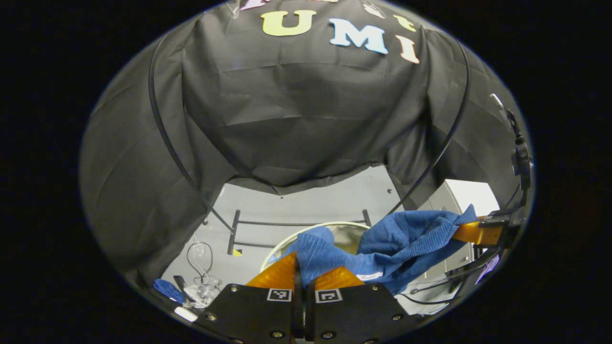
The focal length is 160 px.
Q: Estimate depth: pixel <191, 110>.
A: 0.338 meters
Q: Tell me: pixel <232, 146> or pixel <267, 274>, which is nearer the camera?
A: Pixel <267, 274>
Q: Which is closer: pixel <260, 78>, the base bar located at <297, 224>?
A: Pixel <260, 78>
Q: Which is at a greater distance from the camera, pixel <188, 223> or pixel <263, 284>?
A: Pixel <188, 223>
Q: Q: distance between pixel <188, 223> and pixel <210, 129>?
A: 0.400 meters
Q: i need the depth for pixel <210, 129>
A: 0.404 meters
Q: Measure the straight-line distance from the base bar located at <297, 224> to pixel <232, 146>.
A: 0.372 meters
